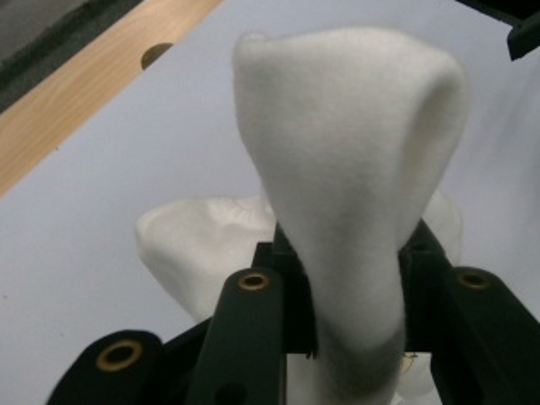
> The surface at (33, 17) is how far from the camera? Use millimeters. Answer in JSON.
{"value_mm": 1277}
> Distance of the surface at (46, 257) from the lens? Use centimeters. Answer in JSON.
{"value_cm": 31.2}
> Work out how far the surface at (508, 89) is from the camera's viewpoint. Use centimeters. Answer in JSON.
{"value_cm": 35.1}
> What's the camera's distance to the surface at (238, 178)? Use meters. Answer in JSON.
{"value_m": 0.330}
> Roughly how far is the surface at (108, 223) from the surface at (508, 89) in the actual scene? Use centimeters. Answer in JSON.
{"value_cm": 39.7}
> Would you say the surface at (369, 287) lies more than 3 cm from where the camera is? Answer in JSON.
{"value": true}
